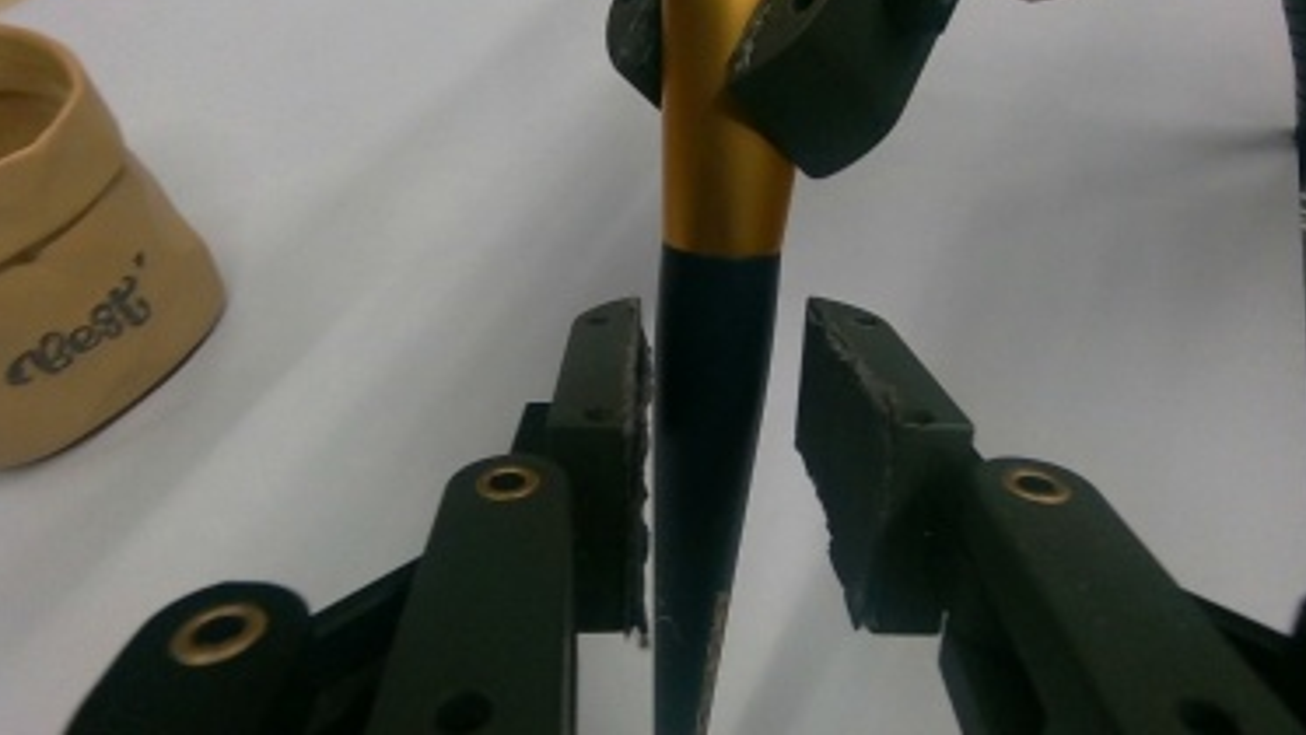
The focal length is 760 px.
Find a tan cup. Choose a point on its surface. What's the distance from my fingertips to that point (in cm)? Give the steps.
Where the fingertips would meet: pixel (723, 365), depth ≈ 11.4 cm
Tan cup: pixel (68, 278), depth ≈ 17.6 cm
Forward = object depth − fingertip depth = 17.6 − 11.4 = 6.2 cm
Right of the fingertips ≈ -14.7 cm
Down from the fingertips ≈ -1.6 cm
Distance = √(forward² + right² + down²) = √(6.2² + (-14.7)² + (-1.6)²) = 16.0 cm
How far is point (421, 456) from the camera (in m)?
0.204
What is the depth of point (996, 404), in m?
0.218
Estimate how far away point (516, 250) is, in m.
0.248
